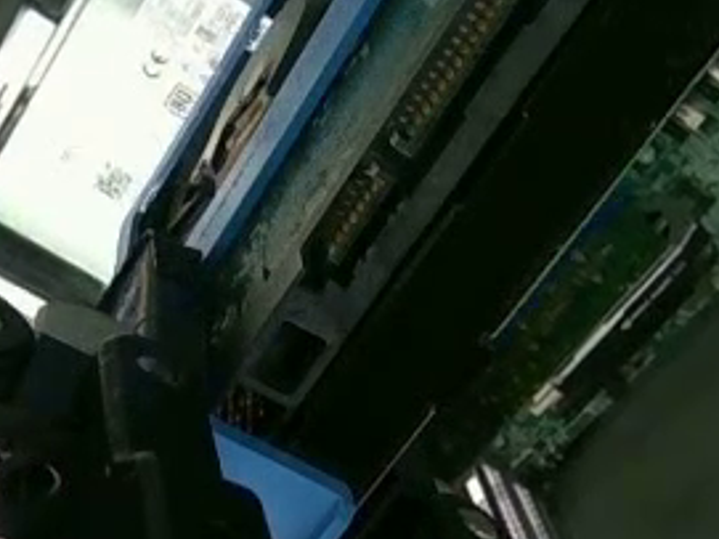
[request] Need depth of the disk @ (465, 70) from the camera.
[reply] It's roughly 12.8 centimeters from the lens.
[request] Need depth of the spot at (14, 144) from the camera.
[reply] It's roughly 33.1 centimeters from the lens.
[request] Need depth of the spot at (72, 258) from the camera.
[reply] It's roughly 35.0 centimeters from the lens.
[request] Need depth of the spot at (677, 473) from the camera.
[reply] It's roughly 48.1 centimeters from the lens.
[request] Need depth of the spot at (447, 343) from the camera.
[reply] It's roughly 13.5 centimeters from the lens.
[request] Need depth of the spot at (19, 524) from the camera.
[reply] It's roughly 10.9 centimeters from the lens.
